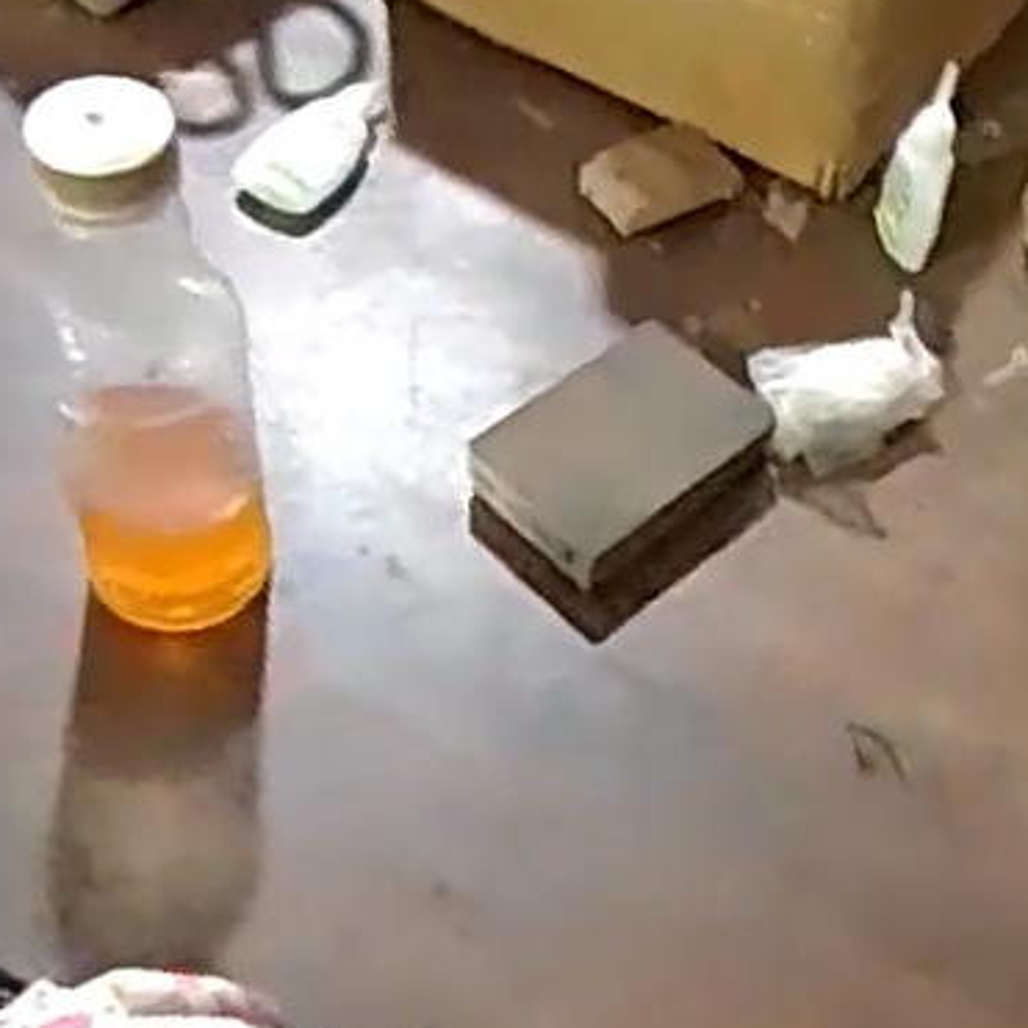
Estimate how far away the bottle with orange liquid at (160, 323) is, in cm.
54.9
